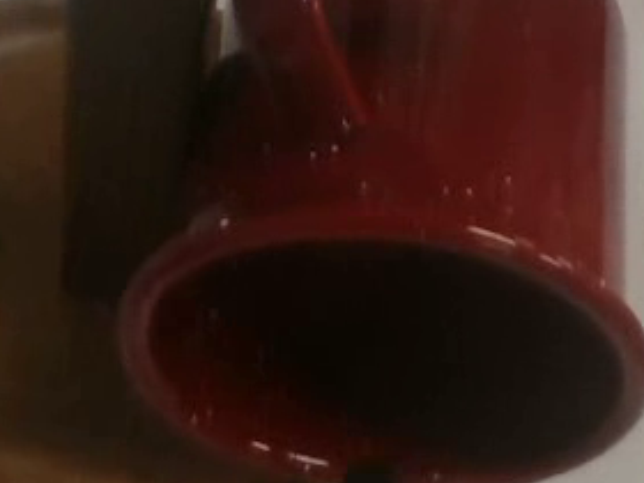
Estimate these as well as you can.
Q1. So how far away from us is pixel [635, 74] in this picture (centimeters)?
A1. ~40.4 centimeters.

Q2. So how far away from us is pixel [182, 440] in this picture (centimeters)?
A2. ~31.8 centimeters.

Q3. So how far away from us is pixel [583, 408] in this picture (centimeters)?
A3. ~26.9 centimeters.

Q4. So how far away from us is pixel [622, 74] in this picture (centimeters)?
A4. ~28.9 centimeters.

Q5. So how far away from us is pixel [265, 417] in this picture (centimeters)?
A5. ~28.7 centimeters.

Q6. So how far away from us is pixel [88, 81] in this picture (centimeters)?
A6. ~24.7 centimeters.

